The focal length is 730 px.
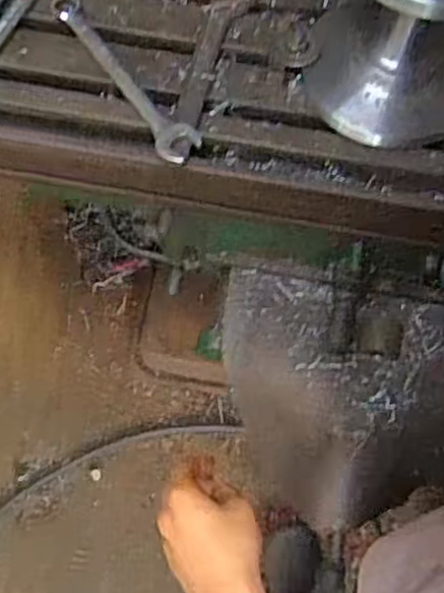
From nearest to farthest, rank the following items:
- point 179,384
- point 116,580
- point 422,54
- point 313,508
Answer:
point 422,54 → point 313,508 → point 116,580 → point 179,384

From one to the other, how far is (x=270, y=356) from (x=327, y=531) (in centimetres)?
18.5

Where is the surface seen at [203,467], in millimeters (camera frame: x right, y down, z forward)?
(-37, 342, 1464)

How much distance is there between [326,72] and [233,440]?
0.954 meters

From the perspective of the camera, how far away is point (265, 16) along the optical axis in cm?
71.7

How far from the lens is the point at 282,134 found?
0.666 metres

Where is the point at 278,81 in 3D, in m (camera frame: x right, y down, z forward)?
(0.052, -0.198, 0.679)

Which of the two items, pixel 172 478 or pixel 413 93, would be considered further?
pixel 172 478

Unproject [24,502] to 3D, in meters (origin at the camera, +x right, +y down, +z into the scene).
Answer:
(-0.388, 0.406, 1.419)

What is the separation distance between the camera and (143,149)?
65.1 cm

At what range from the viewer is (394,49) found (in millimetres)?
655

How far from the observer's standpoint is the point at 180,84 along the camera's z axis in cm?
67.9

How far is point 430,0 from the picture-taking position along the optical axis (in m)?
0.519

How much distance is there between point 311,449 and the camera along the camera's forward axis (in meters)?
0.747

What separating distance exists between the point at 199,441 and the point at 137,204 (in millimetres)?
877

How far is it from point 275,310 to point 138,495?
0.802 meters

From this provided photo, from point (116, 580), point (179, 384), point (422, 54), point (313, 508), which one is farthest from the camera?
point (179, 384)

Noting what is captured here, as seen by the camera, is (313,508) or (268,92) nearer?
(268,92)

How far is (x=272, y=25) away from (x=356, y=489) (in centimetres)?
46.6

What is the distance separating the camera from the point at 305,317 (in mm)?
768

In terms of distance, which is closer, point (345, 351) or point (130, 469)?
point (345, 351)

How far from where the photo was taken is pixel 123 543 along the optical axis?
140.3 centimetres

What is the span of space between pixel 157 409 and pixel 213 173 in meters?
0.949
